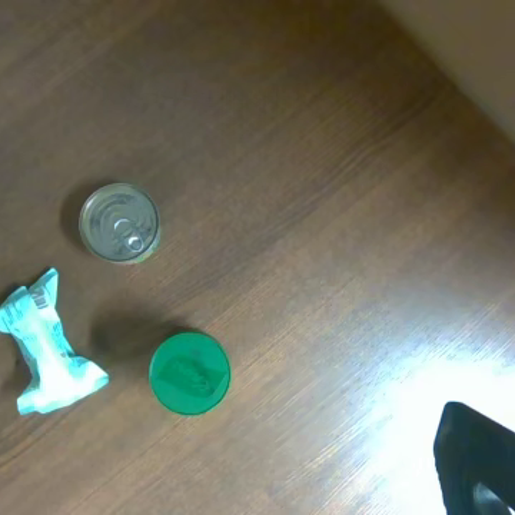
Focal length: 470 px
Query: If the packet at <67, 378> were pushed directly away from the green lid, would it move to the left or right in the image?
Result: left
Query: If the gripper moved right, as seen from its wrist camera, would that carry it toward the packet at <67, 378>?
Result: no
